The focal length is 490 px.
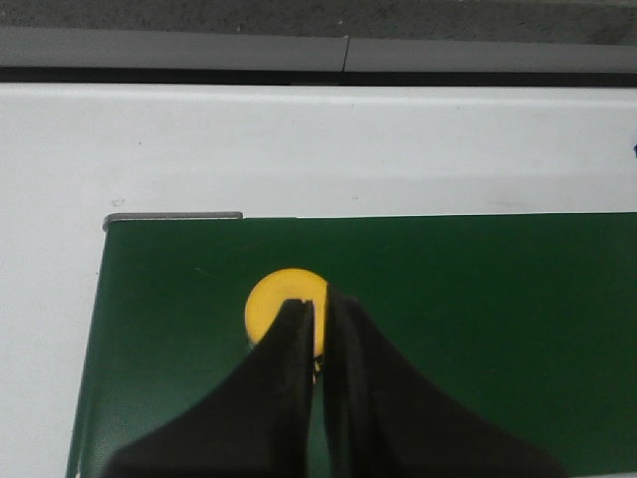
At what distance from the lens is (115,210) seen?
1.186 feet

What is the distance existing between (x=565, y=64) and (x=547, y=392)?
0.318 meters

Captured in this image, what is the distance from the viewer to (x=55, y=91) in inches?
16.13

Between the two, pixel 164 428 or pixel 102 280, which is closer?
pixel 164 428

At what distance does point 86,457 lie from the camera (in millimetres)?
226

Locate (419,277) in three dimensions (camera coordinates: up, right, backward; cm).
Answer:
(-3.5, 5.8, -28.3)

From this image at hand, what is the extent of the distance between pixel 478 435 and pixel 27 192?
38.4 centimetres

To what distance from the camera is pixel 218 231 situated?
0.286 meters

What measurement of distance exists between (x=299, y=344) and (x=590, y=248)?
26.6 centimetres

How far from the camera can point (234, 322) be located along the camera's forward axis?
26.2cm

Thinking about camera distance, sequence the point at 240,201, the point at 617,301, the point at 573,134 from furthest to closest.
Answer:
the point at 573,134, the point at 240,201, the point at 617,301

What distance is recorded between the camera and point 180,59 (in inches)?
16.21

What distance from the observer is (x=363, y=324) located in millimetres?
101

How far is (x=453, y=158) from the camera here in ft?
1.354

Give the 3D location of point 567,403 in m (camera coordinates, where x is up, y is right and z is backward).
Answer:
(-0.097, 0.129, -0.255)

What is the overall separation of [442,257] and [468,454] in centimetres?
23.9

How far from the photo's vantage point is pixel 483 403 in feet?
0.827

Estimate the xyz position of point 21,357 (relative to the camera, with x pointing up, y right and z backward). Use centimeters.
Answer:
(-8.7, -18.6, -30.8)

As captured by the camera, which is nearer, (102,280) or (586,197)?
(102,280)

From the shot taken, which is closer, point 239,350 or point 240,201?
point 239,350

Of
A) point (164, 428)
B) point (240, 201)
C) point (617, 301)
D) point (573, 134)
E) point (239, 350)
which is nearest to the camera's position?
point (164, 428)

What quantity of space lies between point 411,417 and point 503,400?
0.215m

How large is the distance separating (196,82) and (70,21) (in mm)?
105
